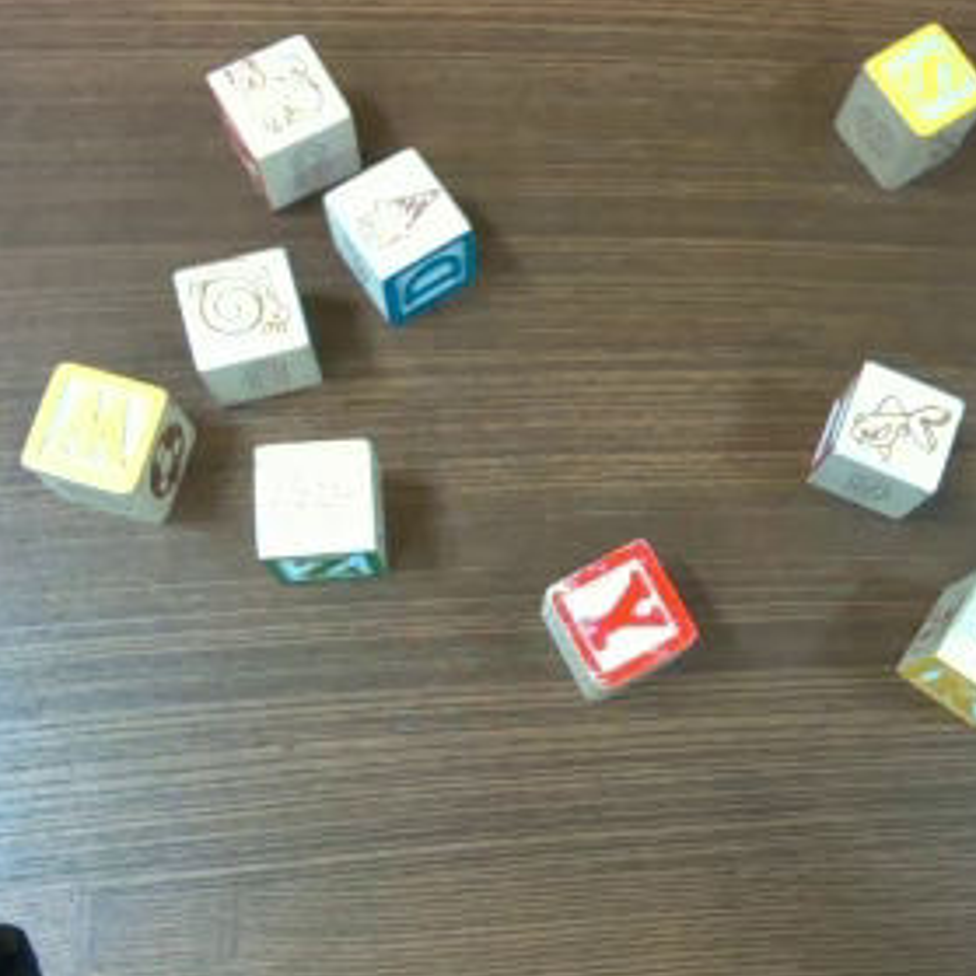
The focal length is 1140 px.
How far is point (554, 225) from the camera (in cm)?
34.8
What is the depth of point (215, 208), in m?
0.34
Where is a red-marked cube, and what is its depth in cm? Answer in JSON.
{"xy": [613, 610], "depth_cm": 29.1}
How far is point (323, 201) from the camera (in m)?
0.34
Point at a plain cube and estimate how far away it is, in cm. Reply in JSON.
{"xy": [893, 421], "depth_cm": 31.0}
